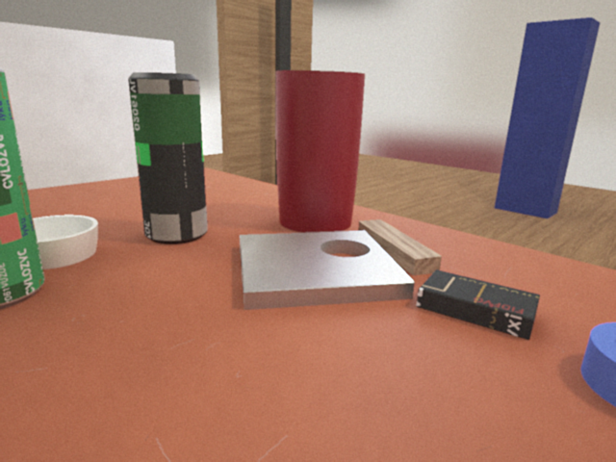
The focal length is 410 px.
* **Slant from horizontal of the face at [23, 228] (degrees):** 90
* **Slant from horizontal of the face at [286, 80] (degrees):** 90
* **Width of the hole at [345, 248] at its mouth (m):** 0.04
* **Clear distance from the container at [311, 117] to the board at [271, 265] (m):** 0.03
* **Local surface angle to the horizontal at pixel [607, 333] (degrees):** 0
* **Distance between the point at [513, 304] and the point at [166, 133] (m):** 0.26
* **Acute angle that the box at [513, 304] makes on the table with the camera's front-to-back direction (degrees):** 58
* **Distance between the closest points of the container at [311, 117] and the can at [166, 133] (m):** 0.07
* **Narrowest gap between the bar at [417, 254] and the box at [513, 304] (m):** 0.02
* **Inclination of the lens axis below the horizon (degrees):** 19
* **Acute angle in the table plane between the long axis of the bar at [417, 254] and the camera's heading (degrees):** 19
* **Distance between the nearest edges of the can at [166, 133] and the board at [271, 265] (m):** 0.04
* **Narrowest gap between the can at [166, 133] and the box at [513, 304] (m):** 0.19
